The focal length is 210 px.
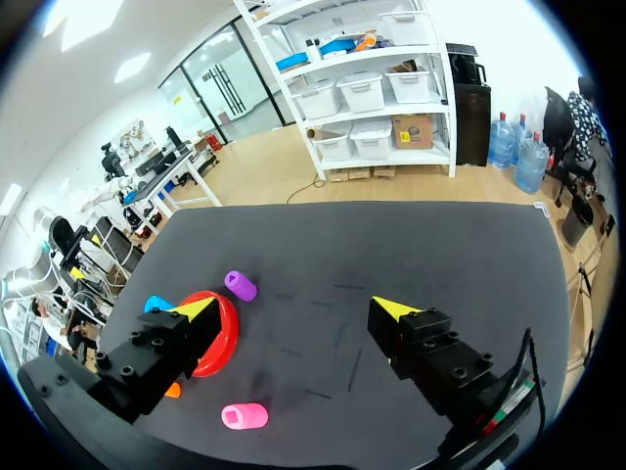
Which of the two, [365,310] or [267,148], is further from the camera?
[267,148]

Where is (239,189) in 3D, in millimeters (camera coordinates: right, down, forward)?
(-717, -455, 2296)

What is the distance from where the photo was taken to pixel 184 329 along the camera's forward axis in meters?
0.072

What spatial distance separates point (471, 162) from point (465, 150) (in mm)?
124

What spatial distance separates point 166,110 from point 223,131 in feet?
5.270

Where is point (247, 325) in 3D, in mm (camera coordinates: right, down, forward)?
(-89, 161, 311)

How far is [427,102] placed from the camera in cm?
94.1

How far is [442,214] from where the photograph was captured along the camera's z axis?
0.304 meters

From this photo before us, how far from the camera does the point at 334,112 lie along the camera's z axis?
1222 millimetres

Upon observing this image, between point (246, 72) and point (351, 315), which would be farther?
point (246, 72)

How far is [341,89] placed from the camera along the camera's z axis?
104.6 centimetres

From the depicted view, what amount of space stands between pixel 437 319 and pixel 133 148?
4.869 m

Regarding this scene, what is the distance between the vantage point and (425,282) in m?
0.248

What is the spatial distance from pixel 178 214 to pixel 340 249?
0.685 m

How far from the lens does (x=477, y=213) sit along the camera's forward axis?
0.270 metres

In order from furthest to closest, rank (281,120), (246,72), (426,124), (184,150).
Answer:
(281,120), (246,72), (184,150), (426,124)

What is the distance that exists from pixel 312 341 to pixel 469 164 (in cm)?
171.4

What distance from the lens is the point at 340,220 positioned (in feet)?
1.275

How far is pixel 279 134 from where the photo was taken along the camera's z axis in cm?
307.9

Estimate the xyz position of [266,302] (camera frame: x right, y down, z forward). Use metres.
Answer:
(-0.058, 0.123, 0.330)

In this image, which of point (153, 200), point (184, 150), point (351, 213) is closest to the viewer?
point (351, 213)

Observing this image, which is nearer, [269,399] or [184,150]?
[269,399]

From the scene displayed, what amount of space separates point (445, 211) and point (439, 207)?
0.015m
